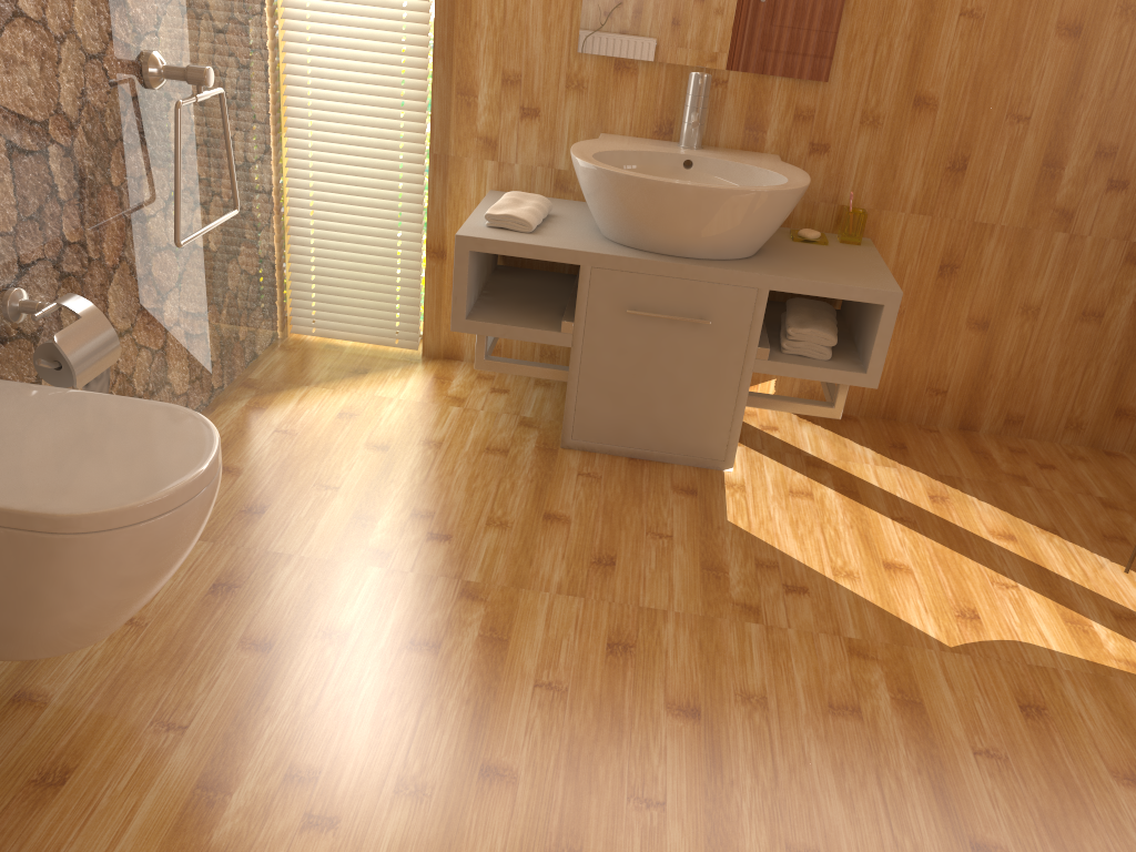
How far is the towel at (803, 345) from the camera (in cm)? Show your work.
Opposite edges: (781, 321), (830, 358)
Physical size ≈ 16.9 cm
Size in pixels = √((830 - 781)² + (358 - 321)²) = 61 px
Focal length ≈ 980 px
Depth = focal length × physical size / size in pixels = 980 × 16.9 / 61 = 271.5 cm
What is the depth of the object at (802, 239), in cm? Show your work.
Opposite edges: (790, 235), (827, 240)
Physical size ≈ 10.7 cm
Size in pixels = √((827 - 790)² + (240 - 235)²) = 37 px
Depth = focal length × physical size / size in pixels = 980 × 10.7 / 37 = 283.4 cm
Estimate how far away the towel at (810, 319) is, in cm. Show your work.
Opposite edges: (784, 322), (836, 322)
Physical size ≈ 14.3 cm
Size in pixels = 836 - 784 = 52 px
Depth = focal length × physical size / size in pixels = 980 × 14.3 / 52 = 269.5 cm
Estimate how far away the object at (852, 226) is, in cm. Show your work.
Opposite edges: (856, 208), (847, 243)
Physical size ≈ 10.4 cm
Size in pixels = √((856 - 847)² + (243 - 208)²) = 36 px
Depth = focal length × physical size / size in pixels = 980 × 10.4 / 36 = 283.1 cm
